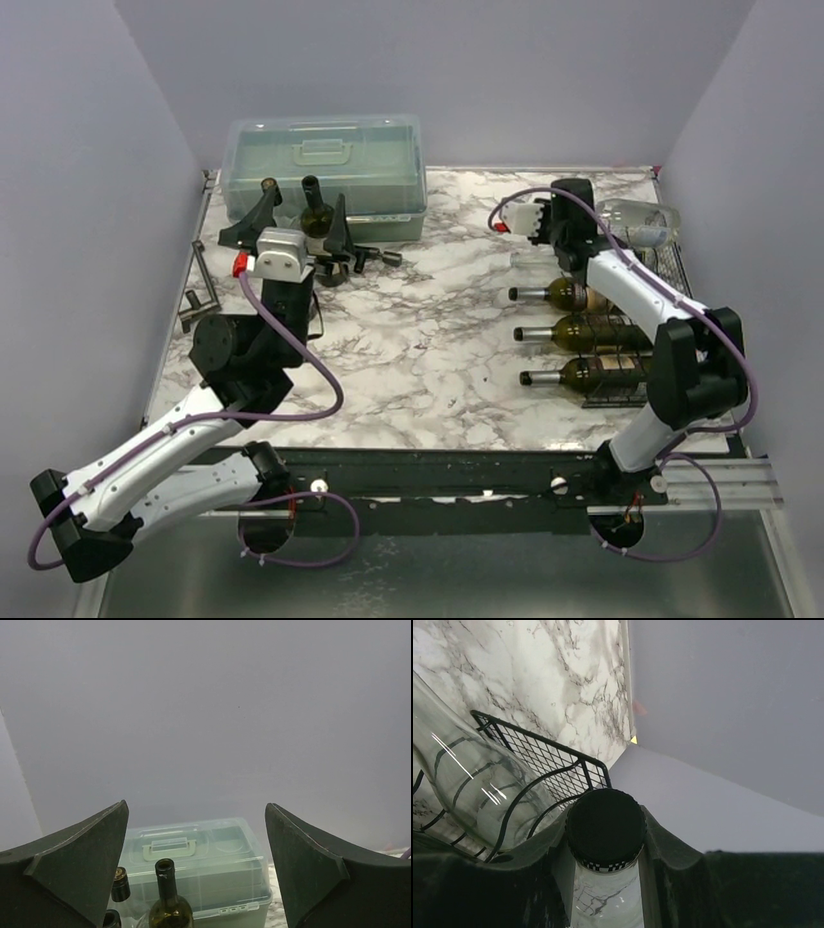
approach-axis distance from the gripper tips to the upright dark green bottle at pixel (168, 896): 3 cm
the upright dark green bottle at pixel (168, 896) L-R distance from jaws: 5 cm left
